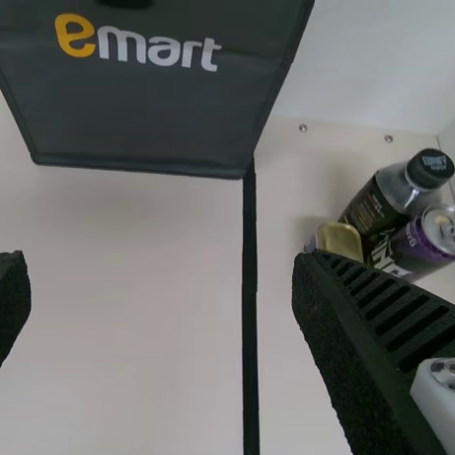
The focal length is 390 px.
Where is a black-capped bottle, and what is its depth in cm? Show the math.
Location: (407, 187)
Edge pixels: (352, 225), (449, 158)
Size in pixels = sqrt((449 - 352)**2 + (225 - 158)**2) = 118 px
Physical size ~ 12.4 cm
Distance from the camera = focal length * physical size / size in pixels = 390 * 12.4 / 118 = 41.0 cm
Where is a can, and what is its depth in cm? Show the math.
Location: (439, 236)
Edge pixels: (407, 223), (436, 269)
Size in pixels = sqrt((436 - 407)**2 + (269 - 223)**2) = 54 px
Physical size ~ 5.3 cm
Distance from the camera = focal length * physical size / size in pixels = 390 * 5.3 / 54 = 38.3 cm
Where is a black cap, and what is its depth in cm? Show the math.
Location: (430, 168)
Edge pixels: (413, 183), (446, 155)
Size in pixels = sqrt((446 - 413)**2 + (183 - 155)**2) = 43 px
Physical size ~ 4.2 cm
Distance from the camera = focal length * physical size / size in pixels = 390 * 4.2 / 43 = 38.1 cm
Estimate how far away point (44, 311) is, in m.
0.443
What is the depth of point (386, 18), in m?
0.457
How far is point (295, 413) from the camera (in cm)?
42.2
